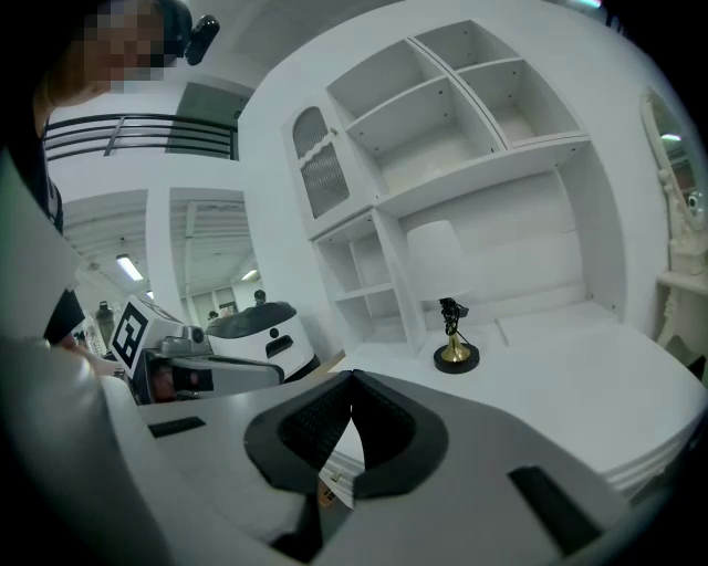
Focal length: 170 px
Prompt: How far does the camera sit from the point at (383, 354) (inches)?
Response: 23.6 in

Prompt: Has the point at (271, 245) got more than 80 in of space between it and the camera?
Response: No

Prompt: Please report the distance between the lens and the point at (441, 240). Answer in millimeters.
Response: 347 mm

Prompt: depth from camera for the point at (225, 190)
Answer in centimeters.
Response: 147.2 cm

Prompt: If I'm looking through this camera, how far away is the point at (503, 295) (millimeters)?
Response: 514 mm

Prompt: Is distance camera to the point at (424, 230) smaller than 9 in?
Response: No

